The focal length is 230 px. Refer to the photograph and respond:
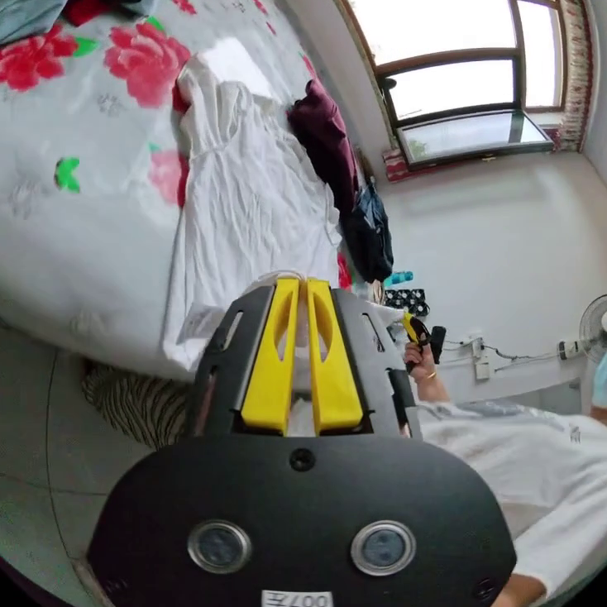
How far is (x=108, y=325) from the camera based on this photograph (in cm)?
19.8

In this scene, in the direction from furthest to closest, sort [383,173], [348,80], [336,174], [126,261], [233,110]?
[383,173] → [348,80] → [336,174] → [233,110] → [126,261]

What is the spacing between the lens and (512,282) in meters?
1.489

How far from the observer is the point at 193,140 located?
0.304 metres

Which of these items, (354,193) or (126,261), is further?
(354,193)

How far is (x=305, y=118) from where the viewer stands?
64.8 centimetres

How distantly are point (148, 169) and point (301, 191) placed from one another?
52.5cm

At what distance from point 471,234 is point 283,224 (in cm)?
209.1

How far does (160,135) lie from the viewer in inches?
9.68

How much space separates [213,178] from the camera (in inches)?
13.70

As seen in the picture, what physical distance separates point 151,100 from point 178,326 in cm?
34.5

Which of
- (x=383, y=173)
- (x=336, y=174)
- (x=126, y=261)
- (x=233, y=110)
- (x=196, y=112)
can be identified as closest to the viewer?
(x=126, y=261)

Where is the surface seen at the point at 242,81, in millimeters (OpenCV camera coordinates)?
(-172, -595, 434)

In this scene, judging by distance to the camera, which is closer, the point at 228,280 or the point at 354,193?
the point at 228,280

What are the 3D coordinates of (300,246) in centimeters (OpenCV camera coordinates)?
(-0.8, -15.7, 62.1)

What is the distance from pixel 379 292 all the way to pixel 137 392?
1.459 m

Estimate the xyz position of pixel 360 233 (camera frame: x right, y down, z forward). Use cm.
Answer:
(26.2, -32.0, 101.9)

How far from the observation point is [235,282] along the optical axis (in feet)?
1.236

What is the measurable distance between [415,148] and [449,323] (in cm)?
186.2

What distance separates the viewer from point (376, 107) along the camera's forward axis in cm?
166.8

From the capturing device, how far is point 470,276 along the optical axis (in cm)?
171.6

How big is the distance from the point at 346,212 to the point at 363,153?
69.24 inches

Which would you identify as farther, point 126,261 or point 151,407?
point 151,407
